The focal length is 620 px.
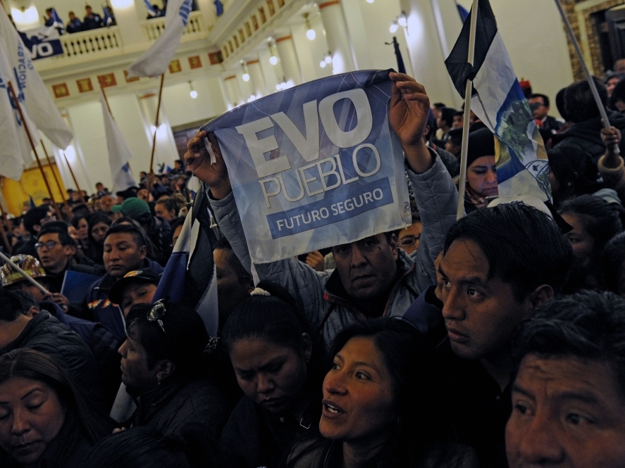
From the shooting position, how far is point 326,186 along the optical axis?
2305 mm

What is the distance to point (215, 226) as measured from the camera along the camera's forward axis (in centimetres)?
284

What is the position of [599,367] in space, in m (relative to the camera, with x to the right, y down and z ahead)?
(0.48, 0.22, 1.04)

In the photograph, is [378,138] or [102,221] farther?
[102,221]

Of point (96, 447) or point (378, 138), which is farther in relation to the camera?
point (378, 138)

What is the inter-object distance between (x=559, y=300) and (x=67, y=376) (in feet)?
5.50

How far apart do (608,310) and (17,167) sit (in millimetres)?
5561

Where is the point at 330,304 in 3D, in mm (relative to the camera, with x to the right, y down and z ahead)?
(69, 264, 2327)

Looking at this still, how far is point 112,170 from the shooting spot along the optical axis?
28.8ft

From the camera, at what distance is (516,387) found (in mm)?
1137

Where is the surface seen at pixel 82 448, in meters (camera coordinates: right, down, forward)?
(-0.78, 0.73, 2.10)

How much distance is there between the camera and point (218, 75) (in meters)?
25.5

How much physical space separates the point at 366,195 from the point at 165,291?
1.01 metres

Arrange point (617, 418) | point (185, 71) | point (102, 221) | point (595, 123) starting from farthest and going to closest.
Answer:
point (185, 71) > point (102, 221) > point (595, 123) > point (617, 418)

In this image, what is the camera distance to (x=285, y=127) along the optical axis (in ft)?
7.67

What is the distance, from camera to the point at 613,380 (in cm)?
103

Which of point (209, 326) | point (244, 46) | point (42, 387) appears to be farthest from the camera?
point (244, 46)

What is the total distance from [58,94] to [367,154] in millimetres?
22885

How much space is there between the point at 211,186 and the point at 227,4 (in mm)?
20410

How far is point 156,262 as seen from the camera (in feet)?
13.4

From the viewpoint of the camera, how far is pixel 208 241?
8.85 feet

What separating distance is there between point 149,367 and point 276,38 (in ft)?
53.1

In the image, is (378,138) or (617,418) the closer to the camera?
(617,418)
